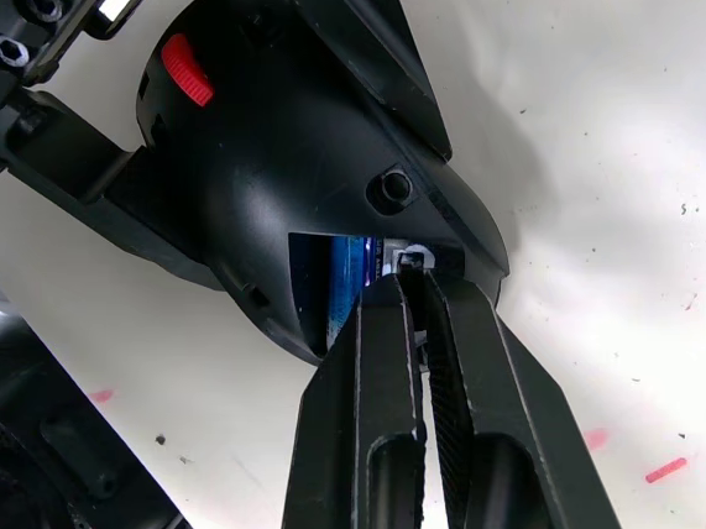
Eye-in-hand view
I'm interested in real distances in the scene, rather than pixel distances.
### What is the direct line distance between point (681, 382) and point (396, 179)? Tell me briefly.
Roughly 9.3 cm.

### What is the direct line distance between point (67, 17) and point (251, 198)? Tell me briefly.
Roughly 4.7 cm.

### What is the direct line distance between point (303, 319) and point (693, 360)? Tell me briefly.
Roughly 10.1 cm.

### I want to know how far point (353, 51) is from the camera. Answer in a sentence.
The camera is 9.8 cm from point (353, 51).

